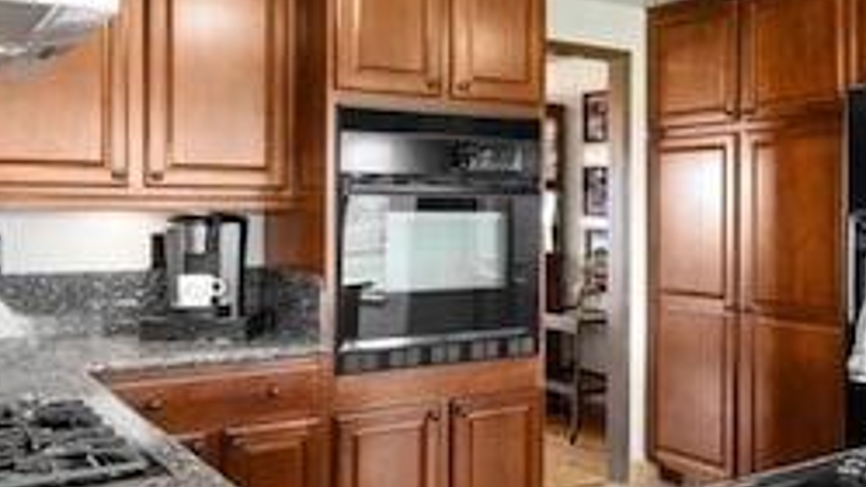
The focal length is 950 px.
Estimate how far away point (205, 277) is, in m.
2.91
